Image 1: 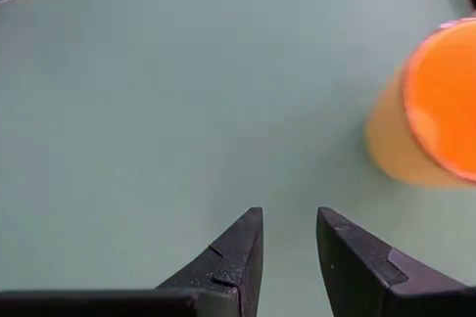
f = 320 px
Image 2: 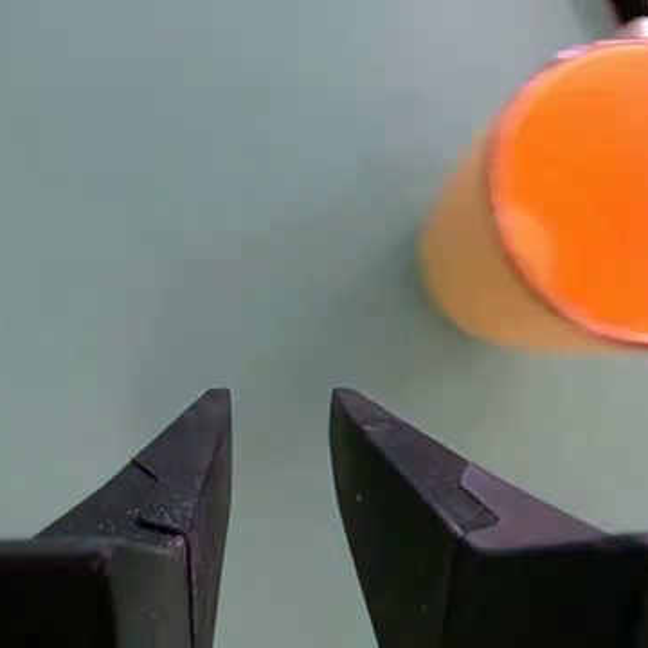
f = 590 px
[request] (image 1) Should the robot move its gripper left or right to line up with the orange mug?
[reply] right
